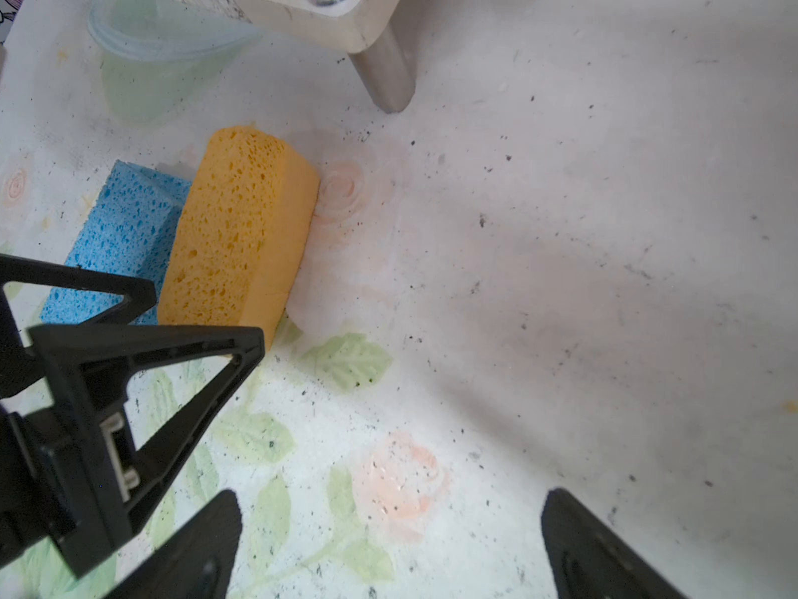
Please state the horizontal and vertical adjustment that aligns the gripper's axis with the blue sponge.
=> To face the blue sponge head-on, the hand should translate 16.7 centimetres left and 3.3 centimetres up.
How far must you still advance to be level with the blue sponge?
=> Ignoring sideways offset, the blue sponge is ahead of the fingertips along the gripper's axis by 15.3 centimetres.
